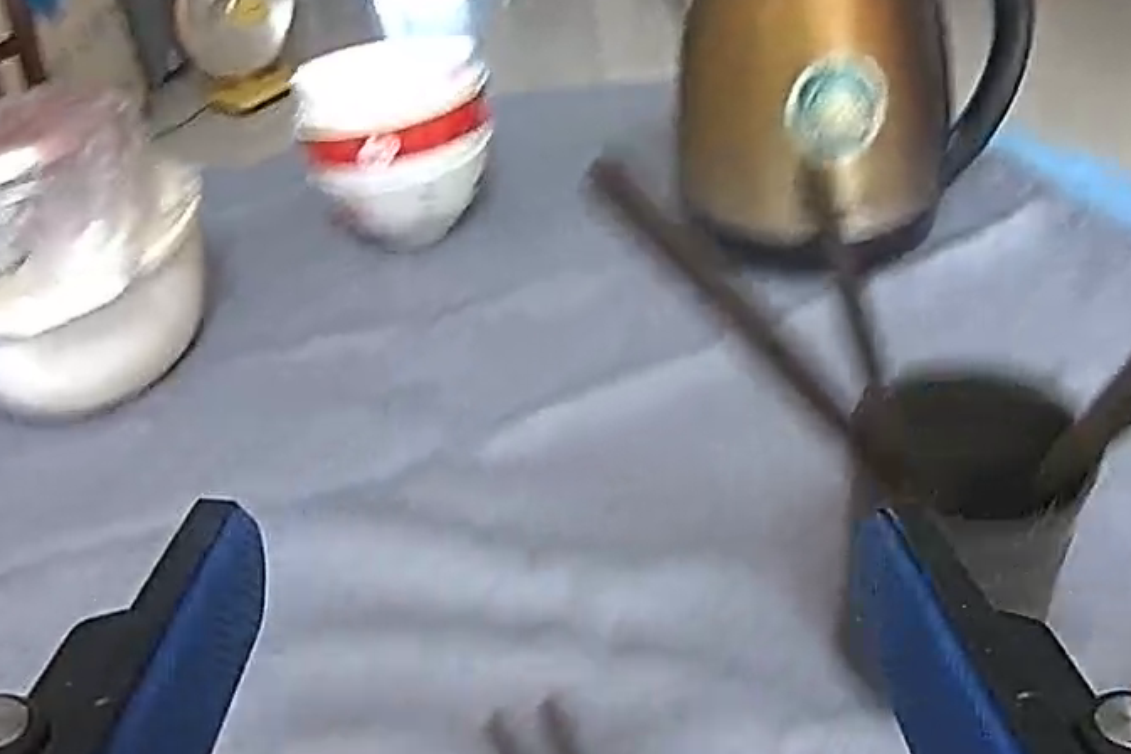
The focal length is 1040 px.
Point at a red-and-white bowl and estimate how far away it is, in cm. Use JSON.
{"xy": [389, 122], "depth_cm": 58.6}
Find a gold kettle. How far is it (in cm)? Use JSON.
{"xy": [810, 54], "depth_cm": 50.9}
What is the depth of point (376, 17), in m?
3.24
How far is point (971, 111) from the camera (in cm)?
58.6
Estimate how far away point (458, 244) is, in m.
0.64
